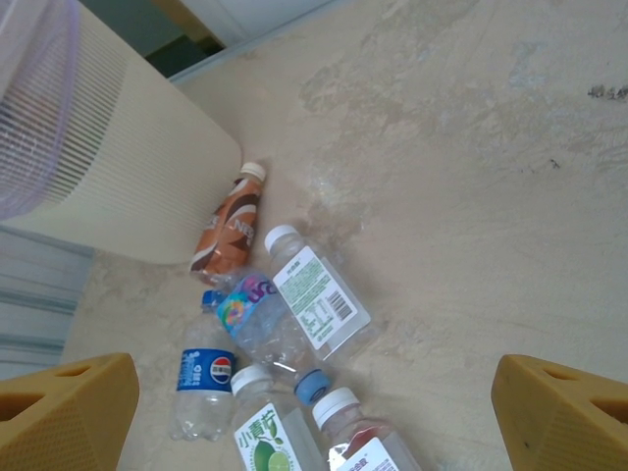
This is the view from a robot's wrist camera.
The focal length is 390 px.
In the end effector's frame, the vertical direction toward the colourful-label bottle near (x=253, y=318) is down.
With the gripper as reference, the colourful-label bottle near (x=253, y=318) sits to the left.
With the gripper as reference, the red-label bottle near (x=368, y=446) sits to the right.
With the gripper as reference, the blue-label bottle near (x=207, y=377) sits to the left.
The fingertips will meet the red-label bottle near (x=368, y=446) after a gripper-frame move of 4.1 cm right, 20.1 cm down and 11.8 cm forward.
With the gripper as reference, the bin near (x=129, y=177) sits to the left.
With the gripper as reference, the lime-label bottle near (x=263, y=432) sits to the left.
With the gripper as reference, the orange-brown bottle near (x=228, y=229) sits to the left.
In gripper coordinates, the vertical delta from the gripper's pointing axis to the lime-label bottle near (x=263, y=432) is 24.1 cm down.
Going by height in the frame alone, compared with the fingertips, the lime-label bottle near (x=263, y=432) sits lower.
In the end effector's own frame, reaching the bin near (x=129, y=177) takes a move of 19.6 cm left, 5.6 cm down and 31.5 cm forward.
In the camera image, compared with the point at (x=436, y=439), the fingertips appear higher.
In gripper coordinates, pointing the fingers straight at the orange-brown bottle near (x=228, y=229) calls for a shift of 10.3 cm left and 12.8 cm down.
